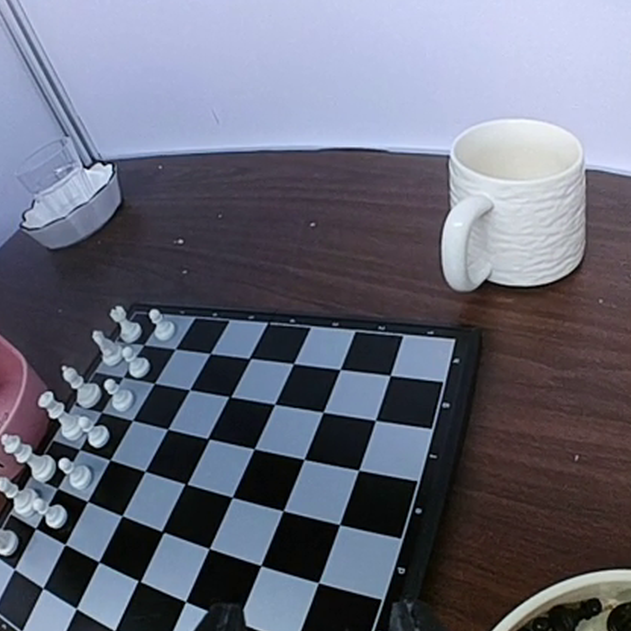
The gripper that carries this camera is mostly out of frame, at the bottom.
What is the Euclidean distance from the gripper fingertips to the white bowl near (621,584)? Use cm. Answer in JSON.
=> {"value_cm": 15.6}
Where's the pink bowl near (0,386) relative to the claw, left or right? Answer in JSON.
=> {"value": "left"}
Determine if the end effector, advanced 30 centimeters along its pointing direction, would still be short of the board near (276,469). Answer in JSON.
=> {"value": false}
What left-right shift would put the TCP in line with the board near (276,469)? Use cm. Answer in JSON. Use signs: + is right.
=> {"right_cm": -2.0}
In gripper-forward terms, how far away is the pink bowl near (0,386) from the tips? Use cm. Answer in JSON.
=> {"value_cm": 30.2}
